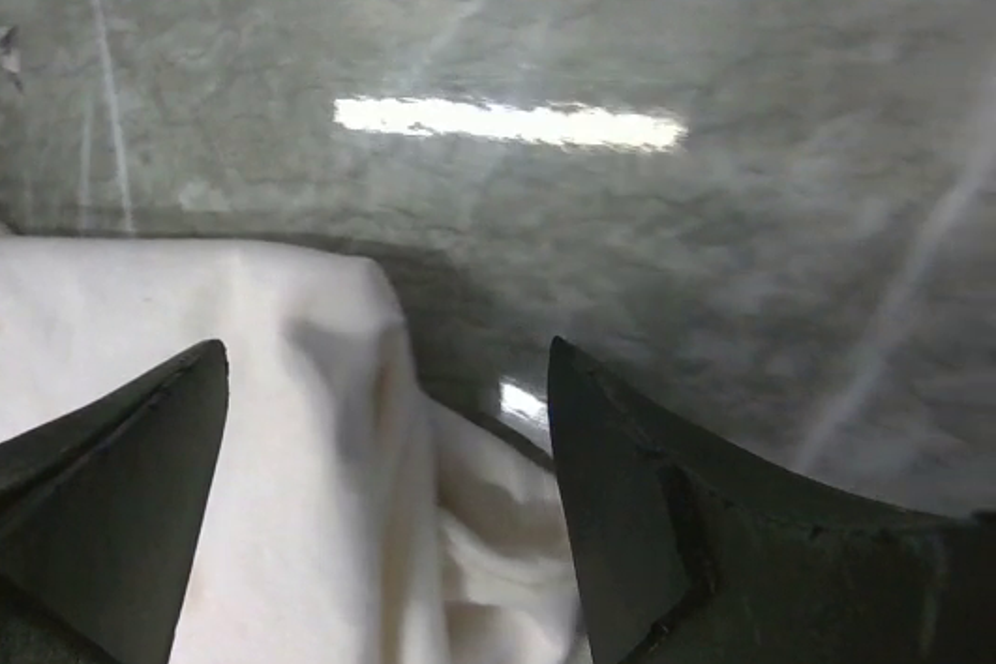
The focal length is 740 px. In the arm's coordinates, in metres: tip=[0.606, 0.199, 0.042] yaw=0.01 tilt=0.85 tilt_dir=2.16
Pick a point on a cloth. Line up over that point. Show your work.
Cloth: at (381, 576)
Where the gripper would land: (402, 351)
Gap right in the picture ≈ 0.002 m
Gap up in the picture ≈ -0.047 m
Picture right, in the arm's axes = (cos(yaw), sin(yaw)) = (cos(0.01), sin(0.01)) = (1.000, 0.010)
Picture up, in the arm's axes = (-sin(yaw), cos(yaw)) = (-0.010, 1.000)
Move = gap right × picture right + gap up × picture up = 0.002 × (1.000, 0.010) + (-0.047) × (-0.010, 1.000) = (0.002, -0.047) m
New position = tip + move = (0.606, 0.199) + (0.002, -0.047) = (0.608, 0.152) m
Distance to move = √(0.002² + (-0.047)²) = 0.047 m
Lined up before the move (within 0.02 m)? 0.047 ≥ 0.02, so no
